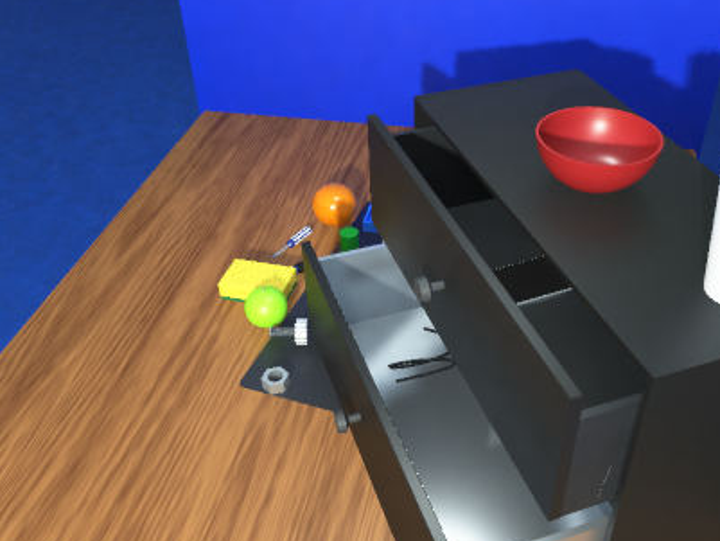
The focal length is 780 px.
Depth of the bowl near 600,146 from the viewer? (Unit: meters)
0.831 m.
dist the surface at 248,292 to the bowl near 600,146? (Unit: meters)
0.578 m.
Check if the surface at 688,265 is closer to camera than the sponge near 252,279. (yes/no)
Yes.
In three-dimensional space, how far apart are the sponge near 252,279 and the surface at 74,435? (Unit: meters)
0.336 m.
Need the farther of the surface at 74,435 and the surface at 683,164 from the camera.
The surface at 74,435.
Are the camera and the surface at 521,193 separated by more than 0.4 m? (yes/no)
Yes.
